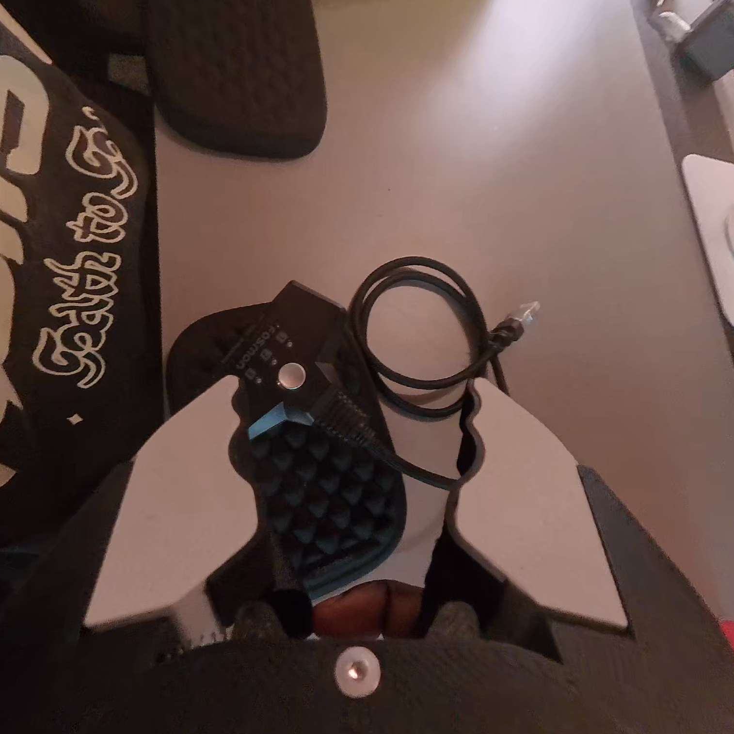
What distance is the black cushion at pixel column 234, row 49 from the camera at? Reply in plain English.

It's 12 inches away.

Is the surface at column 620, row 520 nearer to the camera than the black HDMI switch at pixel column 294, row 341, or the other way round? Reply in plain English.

The surface at column 620, row 520 is nearer.

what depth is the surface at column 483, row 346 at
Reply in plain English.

Close to 13 inches.

